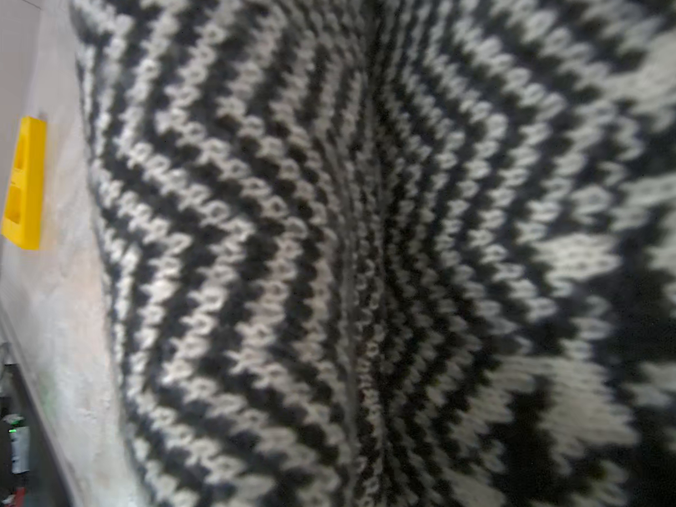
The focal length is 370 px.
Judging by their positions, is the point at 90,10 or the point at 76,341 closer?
the point at 90,10

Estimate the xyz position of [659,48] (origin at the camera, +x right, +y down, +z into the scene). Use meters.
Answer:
(0.055, -0.033, 0.071)

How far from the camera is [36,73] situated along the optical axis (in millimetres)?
406

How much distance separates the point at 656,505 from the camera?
75mm

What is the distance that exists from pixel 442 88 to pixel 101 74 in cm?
7.5

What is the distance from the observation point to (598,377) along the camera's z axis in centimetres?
7.8

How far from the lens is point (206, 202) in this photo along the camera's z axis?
0.196 ft

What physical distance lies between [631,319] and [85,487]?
1.047 ft

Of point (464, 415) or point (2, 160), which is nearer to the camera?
point (464, 415)

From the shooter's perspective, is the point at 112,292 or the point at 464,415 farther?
the point at 464,415

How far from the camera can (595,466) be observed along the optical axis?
0.260ft

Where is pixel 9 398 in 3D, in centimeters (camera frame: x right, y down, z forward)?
(-32.2, 13.2, 32.9)

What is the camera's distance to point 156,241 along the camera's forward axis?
0.059 metres

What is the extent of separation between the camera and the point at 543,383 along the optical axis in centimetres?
8.3

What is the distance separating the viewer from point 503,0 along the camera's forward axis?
8.6cm

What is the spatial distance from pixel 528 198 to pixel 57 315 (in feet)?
1.196

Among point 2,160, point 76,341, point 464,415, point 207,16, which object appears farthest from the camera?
point 2,160

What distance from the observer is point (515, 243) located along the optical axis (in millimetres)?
84

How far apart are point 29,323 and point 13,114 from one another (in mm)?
294

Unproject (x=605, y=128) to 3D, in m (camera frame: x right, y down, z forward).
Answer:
(0.049, -0.022, 0.076)

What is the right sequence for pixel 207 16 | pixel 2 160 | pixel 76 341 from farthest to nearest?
pixel 2 160, pixel 76 341, pixel 207 16

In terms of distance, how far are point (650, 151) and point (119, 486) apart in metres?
0.283

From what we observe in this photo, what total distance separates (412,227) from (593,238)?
0.128 feet
